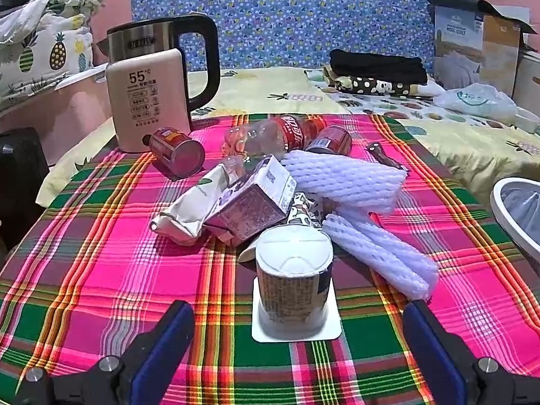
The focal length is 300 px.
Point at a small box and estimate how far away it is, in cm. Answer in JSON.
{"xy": [257, 200], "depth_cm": 21.9}
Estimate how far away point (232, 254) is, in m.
0.25
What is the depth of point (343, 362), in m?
0.17
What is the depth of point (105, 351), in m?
0.16
